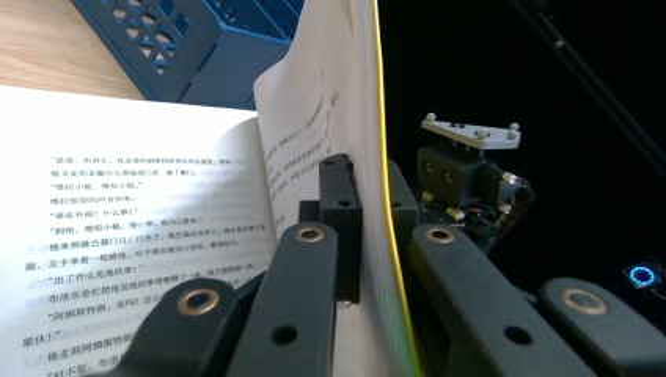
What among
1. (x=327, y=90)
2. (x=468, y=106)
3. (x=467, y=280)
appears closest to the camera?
(x=467, y=280)

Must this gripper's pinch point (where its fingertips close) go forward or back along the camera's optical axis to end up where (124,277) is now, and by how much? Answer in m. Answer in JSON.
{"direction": "forward", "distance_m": 0.030}

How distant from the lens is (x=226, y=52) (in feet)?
0.789

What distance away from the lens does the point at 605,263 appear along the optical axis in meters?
1.118

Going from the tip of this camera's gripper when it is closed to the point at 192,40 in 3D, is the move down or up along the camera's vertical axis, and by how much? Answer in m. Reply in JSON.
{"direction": "up", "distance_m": 0.109}

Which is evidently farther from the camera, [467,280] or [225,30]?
[225,30]

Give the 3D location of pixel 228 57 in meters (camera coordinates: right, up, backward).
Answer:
(-0.076, 0.096, -0.247)

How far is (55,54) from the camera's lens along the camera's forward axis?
0.745 feet

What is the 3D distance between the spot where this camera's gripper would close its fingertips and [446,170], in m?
0.103

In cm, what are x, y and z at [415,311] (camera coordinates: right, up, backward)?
(1.8, -2.7, -7.4)

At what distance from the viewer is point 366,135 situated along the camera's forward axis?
0.088 metres

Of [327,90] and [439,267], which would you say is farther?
[327,90]

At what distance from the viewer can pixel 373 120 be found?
3.34 inches

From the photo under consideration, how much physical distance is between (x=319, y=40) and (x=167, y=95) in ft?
0.563

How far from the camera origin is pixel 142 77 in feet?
0.850

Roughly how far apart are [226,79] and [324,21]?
0.562 ft

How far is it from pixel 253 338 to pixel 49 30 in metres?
0.295

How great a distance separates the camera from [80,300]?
0.435 ft

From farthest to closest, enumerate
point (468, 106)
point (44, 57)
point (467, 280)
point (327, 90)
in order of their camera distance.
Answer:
point (468, 106)
point (44, 57)
point (327, 90)
point (467, 280)

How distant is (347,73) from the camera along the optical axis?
104mm

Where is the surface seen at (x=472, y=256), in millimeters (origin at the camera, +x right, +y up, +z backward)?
(27, -13, -67)

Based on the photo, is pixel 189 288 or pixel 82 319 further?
pixel 82 319

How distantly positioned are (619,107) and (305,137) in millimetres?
1141

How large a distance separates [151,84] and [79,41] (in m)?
0.058

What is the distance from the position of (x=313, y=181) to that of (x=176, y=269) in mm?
76

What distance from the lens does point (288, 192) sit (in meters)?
0.165

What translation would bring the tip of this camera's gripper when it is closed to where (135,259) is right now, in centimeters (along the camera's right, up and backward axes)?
(-9.7, -2.4, -3.6)
